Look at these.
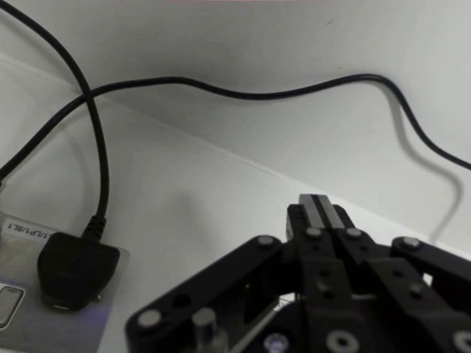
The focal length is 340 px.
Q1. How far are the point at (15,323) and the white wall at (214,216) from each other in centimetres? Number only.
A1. 17.9

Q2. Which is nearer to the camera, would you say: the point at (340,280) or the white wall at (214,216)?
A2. point at (340,280)

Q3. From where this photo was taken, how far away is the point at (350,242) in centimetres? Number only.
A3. 12.0

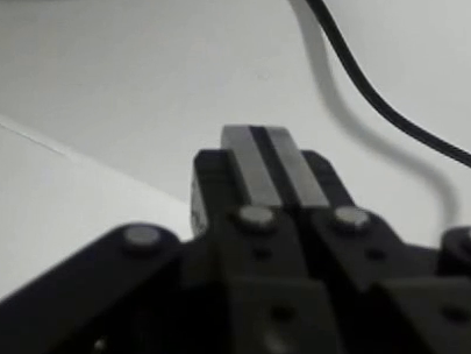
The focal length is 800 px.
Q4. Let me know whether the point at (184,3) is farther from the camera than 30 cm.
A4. yes

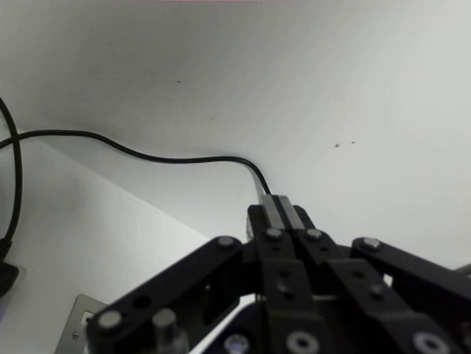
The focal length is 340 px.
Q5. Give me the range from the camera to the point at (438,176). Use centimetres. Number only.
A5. 45.7

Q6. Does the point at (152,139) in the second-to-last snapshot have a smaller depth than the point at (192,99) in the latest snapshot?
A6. no

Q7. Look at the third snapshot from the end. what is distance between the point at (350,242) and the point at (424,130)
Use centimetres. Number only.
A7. 30.4

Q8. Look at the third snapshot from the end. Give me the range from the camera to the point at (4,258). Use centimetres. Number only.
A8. 24.0

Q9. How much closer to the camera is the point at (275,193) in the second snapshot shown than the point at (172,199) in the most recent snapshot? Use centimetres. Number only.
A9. 35.0

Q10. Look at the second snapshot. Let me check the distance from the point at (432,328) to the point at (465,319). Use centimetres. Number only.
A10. 0.7

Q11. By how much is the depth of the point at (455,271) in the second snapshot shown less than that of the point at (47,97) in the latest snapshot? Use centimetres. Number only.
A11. 25.1

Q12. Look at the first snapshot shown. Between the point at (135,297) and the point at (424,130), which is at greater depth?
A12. point at (424,130)

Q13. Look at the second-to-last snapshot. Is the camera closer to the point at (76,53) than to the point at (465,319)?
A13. no

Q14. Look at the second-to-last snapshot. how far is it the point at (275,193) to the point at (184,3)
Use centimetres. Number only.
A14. 26.4

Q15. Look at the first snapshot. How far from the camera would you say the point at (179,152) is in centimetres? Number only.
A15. 37.2

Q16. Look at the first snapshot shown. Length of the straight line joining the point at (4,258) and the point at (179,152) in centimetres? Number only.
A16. 18.5

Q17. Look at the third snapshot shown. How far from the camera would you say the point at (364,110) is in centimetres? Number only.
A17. 39.3

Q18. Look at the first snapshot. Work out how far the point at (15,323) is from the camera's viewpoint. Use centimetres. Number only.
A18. 22.0

